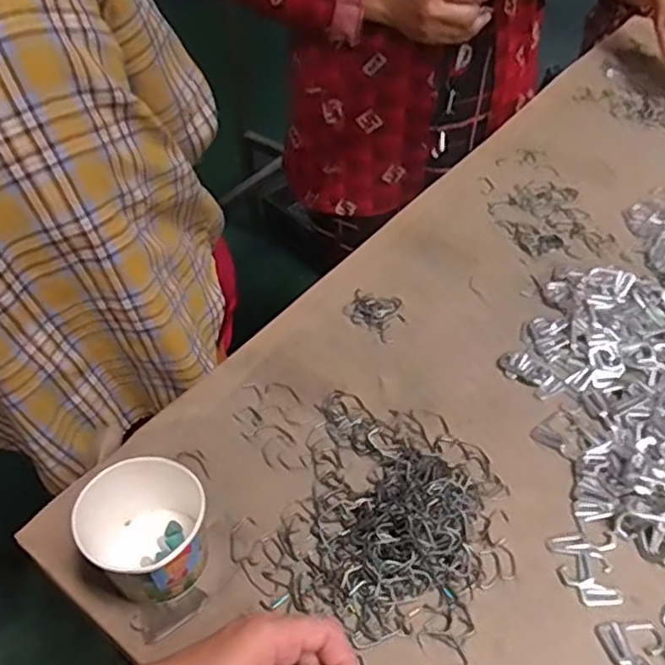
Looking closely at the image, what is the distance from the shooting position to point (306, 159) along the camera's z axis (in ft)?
3.500

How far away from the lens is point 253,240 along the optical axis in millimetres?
2218

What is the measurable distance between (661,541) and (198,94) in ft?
2.006

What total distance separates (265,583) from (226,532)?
55 mm

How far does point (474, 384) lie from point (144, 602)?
355mm

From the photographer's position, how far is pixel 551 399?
0.623m

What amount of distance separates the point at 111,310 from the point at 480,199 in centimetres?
46.8

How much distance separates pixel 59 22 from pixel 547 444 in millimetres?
525

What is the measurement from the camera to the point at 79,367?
0.681 metres

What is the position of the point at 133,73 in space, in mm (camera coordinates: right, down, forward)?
(-191, -242, 656)

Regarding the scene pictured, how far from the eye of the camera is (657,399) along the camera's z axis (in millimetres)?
611

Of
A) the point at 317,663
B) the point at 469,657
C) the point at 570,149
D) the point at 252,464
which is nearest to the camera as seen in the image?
the point at 317,663

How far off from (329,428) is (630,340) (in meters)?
0.301

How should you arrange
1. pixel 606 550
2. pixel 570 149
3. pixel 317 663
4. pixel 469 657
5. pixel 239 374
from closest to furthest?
pixel 317 663 → pixel 469 657 → pixel 606 550 → pixel 239 374 → pixel 570 149

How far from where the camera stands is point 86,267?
0.611 m

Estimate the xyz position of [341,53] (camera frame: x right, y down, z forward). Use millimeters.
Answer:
(8, -367, 950)

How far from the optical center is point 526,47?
1034 mm

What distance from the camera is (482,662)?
1.489ft

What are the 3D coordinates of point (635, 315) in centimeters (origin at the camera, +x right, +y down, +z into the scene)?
(29.2, -1.1, 68.7)

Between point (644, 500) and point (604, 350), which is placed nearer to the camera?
point (644, 500)

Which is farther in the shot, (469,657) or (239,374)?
(239,374)

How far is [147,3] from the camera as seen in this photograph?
66.8 centimetres

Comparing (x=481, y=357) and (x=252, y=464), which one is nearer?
(x=252, y=464)
